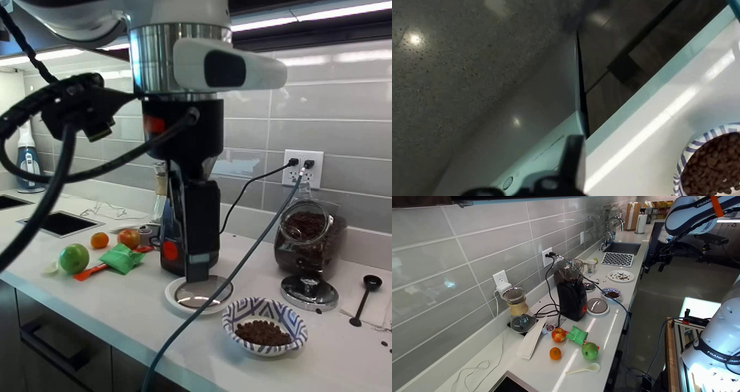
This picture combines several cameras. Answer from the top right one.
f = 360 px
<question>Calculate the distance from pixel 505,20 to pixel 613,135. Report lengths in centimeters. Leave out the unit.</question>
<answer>87.6</answer>
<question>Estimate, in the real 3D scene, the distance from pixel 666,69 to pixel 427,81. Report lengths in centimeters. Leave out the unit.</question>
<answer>104.5</answer>
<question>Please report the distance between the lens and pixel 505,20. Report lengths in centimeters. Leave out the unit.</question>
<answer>120.6</answer>
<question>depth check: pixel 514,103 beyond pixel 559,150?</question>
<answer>yes</answer>
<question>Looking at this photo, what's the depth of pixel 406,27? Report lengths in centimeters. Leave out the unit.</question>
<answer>121.9</answer>
